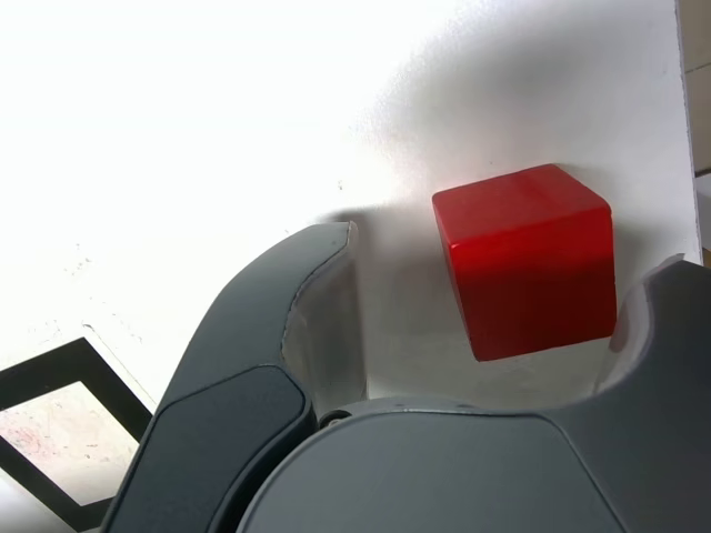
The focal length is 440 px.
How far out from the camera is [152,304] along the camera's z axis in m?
0.171

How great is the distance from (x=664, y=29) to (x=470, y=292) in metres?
0.093

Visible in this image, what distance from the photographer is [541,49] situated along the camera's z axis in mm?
124

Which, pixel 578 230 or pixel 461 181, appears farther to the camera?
pixel 461 181

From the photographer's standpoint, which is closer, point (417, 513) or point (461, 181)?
point (417, 513)

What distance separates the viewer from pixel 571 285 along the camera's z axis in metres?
0.112

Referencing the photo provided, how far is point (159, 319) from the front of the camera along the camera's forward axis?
0.174 metres

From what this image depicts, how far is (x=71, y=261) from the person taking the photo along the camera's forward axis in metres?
0.163

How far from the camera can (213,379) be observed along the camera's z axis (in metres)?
0.077

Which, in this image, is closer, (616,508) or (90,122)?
(616,508)

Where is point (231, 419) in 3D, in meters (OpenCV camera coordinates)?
(-0.019, 0.024, 0.069)

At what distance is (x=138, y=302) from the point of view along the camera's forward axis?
6.71 inches

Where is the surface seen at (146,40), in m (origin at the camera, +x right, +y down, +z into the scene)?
(-0.061, -0.068, 0.128)

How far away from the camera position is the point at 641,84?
0.417 feet

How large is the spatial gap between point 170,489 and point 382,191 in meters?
0.108

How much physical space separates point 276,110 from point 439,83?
1.99 inches

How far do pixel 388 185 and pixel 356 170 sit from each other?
0.012 m

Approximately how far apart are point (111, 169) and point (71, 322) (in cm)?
7.2

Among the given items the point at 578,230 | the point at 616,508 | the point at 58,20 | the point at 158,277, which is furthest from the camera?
the point at 158,277

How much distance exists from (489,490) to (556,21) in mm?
125

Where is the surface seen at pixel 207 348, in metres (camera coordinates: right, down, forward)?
(-0.028, 0.016, 0.084)

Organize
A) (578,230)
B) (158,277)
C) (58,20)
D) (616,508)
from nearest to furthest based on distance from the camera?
(616,508) → (578,230) → (58,20) → (158,277)

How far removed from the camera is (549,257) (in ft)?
0.358
